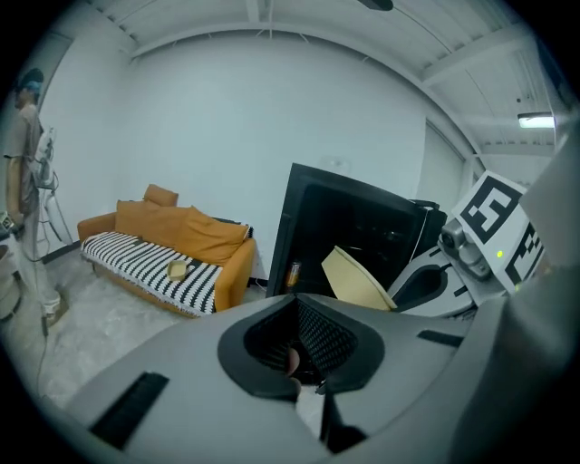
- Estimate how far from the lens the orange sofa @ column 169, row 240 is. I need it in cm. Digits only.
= 93.8
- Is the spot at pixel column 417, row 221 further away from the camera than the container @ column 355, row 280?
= Yes
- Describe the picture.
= A fisheye view from a gripper shows a white-walled room with an orange-brown sofa, a large black panel-like object, a second device with black and white markers, and a person standing at the left.
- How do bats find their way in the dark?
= Many bats use echolocation, making sounds and listening for the echoes.
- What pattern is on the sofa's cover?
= Black and white zigzag stripes
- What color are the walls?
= White
